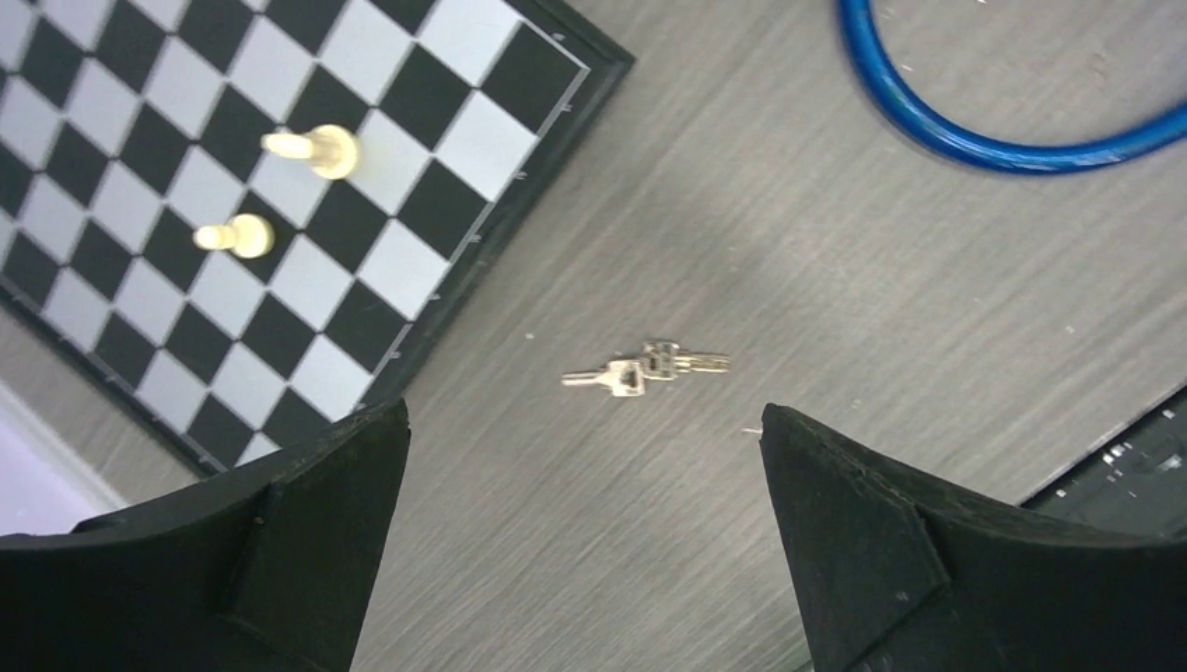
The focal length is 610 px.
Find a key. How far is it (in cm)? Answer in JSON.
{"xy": [620, 377], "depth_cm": 29.5}
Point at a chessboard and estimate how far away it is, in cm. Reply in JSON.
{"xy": [237, 346], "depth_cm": 31.6}
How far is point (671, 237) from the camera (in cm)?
28.1
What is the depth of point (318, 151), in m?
0.26
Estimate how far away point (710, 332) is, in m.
0.29
